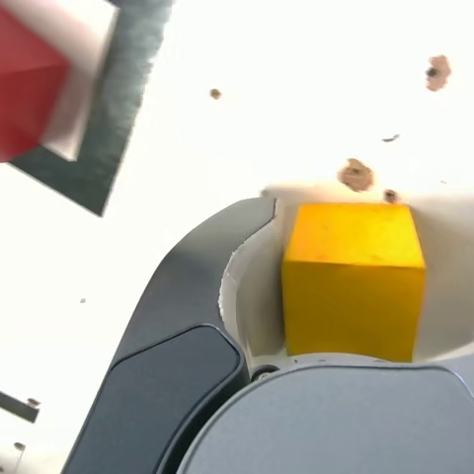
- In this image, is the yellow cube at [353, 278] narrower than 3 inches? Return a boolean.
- true
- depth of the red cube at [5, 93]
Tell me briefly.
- Close to 4.5 inches.
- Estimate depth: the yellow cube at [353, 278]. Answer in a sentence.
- The camera is 4.2 inches from the yellow cube at [353, 278].
